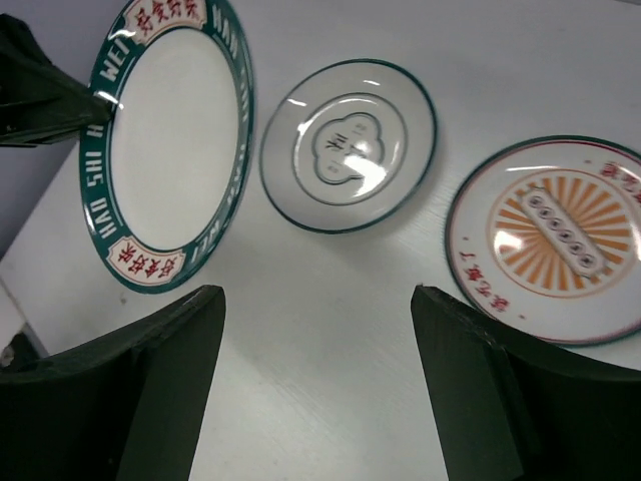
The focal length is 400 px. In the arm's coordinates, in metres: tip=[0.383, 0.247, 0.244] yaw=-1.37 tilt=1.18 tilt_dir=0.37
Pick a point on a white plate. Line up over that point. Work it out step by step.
White plate: at (346, 145)
Going straight down, the gripper lands at: (424, 330)
Gap right in the image ≈ -0.068 m
Gap up in the image ≈ 0.201 m
Image right, in the arm's axes = (cos(yaw), sin(yaw)) = (cos(-1.37), sin(-1.37)) = (0.199, -0.980)
Image up, in the arm's axes = (-sin(yaw), cos(yaw)) = (0.980, 0.199)
Move = gap right × image right + gap up × image up = -0.068 × (0.199, -0.980) + 0.201 × (0.980, 0.199) = (0.183, 0.107) m
Target = tip + move = (0.383, 0.247) + (0.183, 0.107) = (0.566, 0.354) m
Distance to move = √(0.183² + 0.107²) = 0.212 m
Already lined up (within 0.02 m)? 0.212 ≥ 0.02, so no
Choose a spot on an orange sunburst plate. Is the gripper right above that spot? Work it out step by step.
Orange sunburst plate: at (556, 235)
Going straight down, the gripper lands at: (424, 330)
Gap right in the image ≈ 0.116 m
Gap up in the image ≈ 0.073 m
Image right, in the arm's axes = (cos(yaw), sin(yaw)) = (cos(-1.37), sin(-1.37)) = (0.199, -0.980)
Image up, in the arm's axes = (-sin(yaw), cos(yaw)) = (0.980, 0.199)
Move = gap right × image right + gap up × image up = 0.116 × (0.199, -0.980) + 0.073 × (0.980, 0.199) = (0.095, -0.099) m
Target = tip + move = (0.383, 0.247) + (0.095, -0.099) = (0.478, 0.148) m
Distance to move = √(0.095² + (-0.099)²) = 0.137 m
Lined up (within 0.02 m)? 0.137 ≥ 0.02, so no
